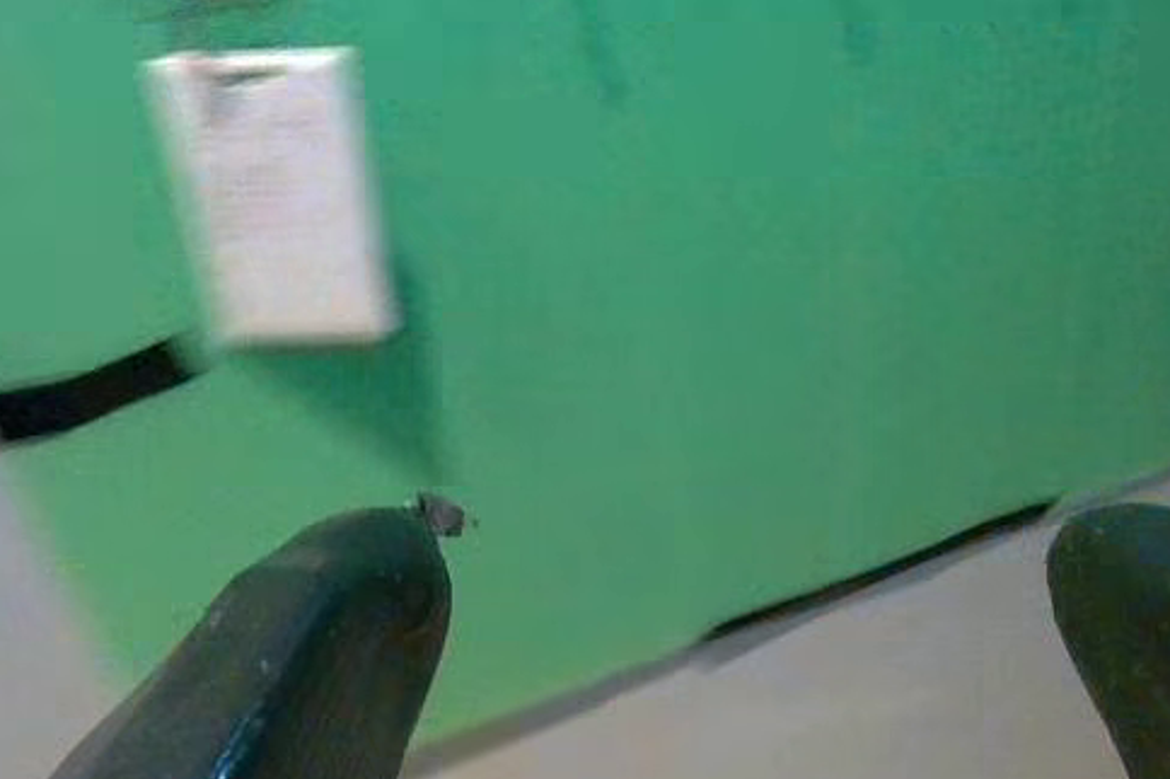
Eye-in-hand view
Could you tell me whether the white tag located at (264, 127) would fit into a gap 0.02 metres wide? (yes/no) No.
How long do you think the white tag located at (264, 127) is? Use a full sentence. The physical length of the white tag located at (264, 127) comes to roughly 0.076 metres.
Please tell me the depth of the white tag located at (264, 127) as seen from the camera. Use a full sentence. Measured from the camera, the white tag located at (264, 127) is 0.250 metres away.
